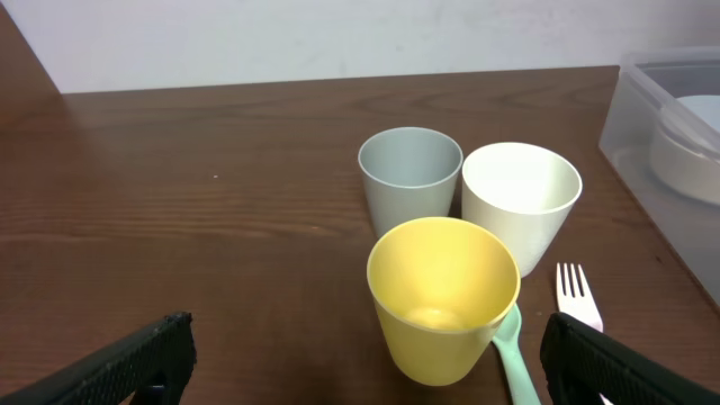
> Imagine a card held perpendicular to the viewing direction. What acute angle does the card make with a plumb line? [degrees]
Approximately 41 deg
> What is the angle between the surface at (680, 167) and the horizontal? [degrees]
Approximately 83 deg
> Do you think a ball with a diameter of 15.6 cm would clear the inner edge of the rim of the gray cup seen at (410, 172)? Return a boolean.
False
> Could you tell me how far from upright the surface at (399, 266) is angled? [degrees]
Approximately 6 deg
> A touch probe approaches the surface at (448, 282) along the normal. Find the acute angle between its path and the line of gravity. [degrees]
Approximately 85 deg
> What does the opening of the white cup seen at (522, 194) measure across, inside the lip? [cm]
Approximately 6.9 cm
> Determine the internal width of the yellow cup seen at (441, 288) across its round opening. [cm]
Approximately 7.0 cm
